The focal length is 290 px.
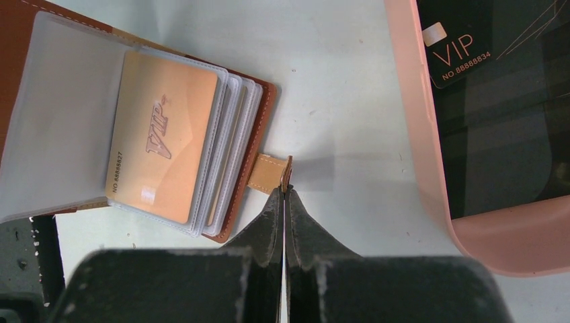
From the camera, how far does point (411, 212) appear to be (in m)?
0.177

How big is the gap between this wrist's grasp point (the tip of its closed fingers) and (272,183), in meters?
0.029

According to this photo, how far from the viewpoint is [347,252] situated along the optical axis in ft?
0.251

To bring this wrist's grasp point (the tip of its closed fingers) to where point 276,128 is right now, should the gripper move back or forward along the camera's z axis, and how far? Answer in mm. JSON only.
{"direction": "forward", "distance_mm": 25}

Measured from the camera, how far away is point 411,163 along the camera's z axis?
6.77 inches

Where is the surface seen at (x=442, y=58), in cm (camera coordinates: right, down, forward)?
(7.8, -5.1, 14.4)

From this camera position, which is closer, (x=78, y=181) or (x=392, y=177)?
(x=78, y=181)

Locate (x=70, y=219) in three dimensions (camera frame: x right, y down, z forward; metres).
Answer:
(-0.149, 0.039, 0.196)

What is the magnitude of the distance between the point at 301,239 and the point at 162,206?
0.358 feet

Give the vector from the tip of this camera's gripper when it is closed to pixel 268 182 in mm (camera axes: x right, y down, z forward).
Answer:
(-10, -4, 28)

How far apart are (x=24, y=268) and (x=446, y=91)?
29.8 cm

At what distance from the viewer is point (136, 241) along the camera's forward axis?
7.70 inches

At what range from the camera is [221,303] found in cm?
3.0

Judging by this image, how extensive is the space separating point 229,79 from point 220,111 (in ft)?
0.056

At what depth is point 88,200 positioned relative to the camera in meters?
0.160

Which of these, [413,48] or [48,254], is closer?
[413,48]

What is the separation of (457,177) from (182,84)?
160mm

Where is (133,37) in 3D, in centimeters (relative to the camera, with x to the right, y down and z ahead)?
(-8.0, -6.5, 15.0)

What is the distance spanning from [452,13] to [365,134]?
74mm

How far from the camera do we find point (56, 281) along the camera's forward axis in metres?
0.207

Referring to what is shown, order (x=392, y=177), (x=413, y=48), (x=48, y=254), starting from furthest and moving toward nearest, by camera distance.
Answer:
(x=48, y=254), (x=392, y=177), (x=413, y=48)

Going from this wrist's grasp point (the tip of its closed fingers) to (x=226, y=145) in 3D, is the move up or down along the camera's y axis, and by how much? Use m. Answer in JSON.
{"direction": "up", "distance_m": 0.026}

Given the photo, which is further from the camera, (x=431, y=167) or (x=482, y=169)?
(x=482, y=169)

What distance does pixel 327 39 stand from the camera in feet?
0.533

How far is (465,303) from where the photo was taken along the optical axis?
30 mm

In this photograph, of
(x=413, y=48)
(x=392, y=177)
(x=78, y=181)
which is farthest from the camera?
(x=392, y=177)

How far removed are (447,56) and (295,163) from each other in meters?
0.098
